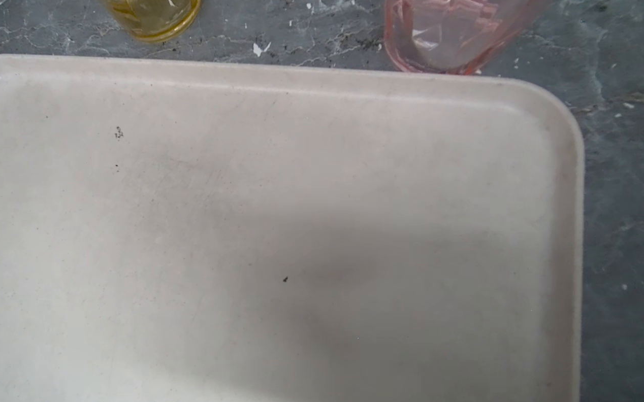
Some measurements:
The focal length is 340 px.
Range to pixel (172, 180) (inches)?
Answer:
Roughly 7.8 in
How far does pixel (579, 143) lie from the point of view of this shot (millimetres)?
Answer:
Roughly 199 mm
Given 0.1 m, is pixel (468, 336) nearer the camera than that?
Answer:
No
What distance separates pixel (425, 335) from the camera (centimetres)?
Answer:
Roughly 17.9 cm
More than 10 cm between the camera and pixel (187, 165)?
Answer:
Yes
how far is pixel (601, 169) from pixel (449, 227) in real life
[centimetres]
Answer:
Roughly 7.8 cm
